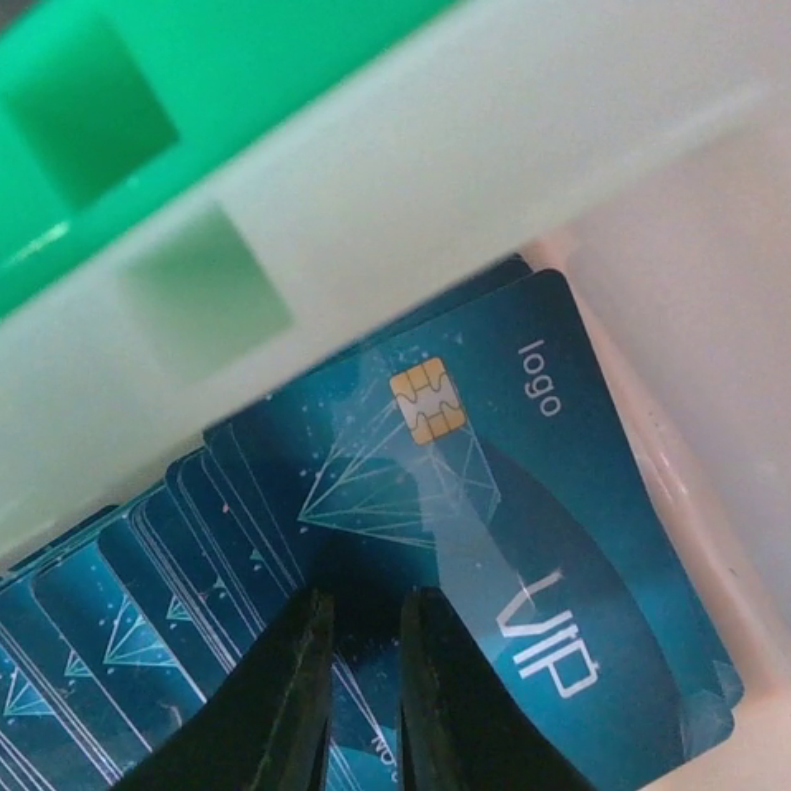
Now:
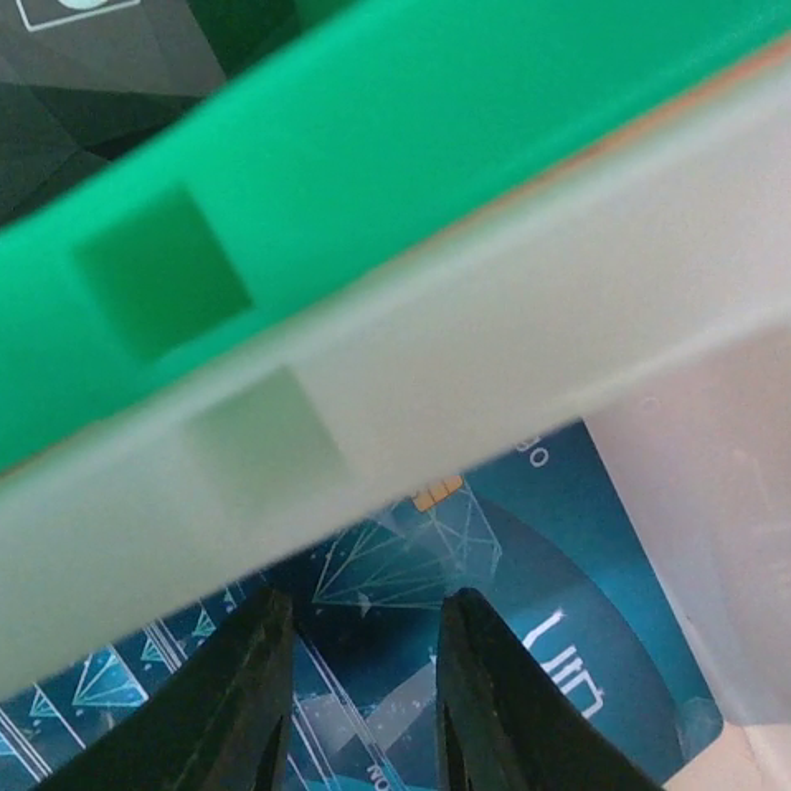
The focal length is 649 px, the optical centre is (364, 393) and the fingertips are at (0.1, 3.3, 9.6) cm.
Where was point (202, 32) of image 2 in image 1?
out of view
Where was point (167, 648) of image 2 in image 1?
[195, 604]
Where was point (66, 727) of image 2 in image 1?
[101, 689]
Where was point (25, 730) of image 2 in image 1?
[61, 690]
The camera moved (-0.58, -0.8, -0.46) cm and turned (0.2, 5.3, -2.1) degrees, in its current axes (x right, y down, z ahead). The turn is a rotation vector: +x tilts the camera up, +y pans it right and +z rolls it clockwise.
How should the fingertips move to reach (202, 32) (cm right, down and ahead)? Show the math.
In image 1: out of view, so can't triangulate
Depth by eye ≈ 8.4 cm
Right of the camera = (x − centre x) × depth ÷ focal length = (202 − 364) × 8.4 ÷ 649 = -2.1 cm
Down from the camera = (y − centre y) × depth ÷ focal length = (32 − 393) × 8.4 ÷ 649 = -4.7 cm
Offset = (right, down, depth) − fingertips = (-2.1, -4.7, 8.4) − (0.1, 3.3, 9.6) = (-2.2, -8.0, -1.2) cm
Would closing now pinch that exact spot? no
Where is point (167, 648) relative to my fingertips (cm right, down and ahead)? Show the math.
In image 1: (195, 604)
Lens distortion: small
Without the rotation = (195, 604) rotated by (-0.2, -5.3, 2.1) degrees = (121, 605)
Parallax in x = 121 − 167 = -46 px
Pixels from centre = 121 − 364 = -243 px
Depth = (focal length × move right − pixels from centre × move ahead) ÷ parallax = (649 × (-0.58) − (-243) × (-0.46)) ÷ (-46) = (-376.42 − 111.78) ÷ (-46) = -488.2 ÷ (-46) = 10.6 cm
Right of the camera = (x − centre x) × depth ÷ focal length = (167 − 364) × 10.6 ÷ 649 = -3.2 cm
Down from the camera = (y − centre y) × depth ÷ focal length = (648 − 393) × 10.6 ÷ 649 = 4.2 cm
Offset = (right, down, depth) − fingertips = (-3.2, 4.2, 10.6) − (0.1, 3.3, 9.6) = (-3.3, 0.9, 1.0) cm
Would closing now pinch that exact spot? maybe
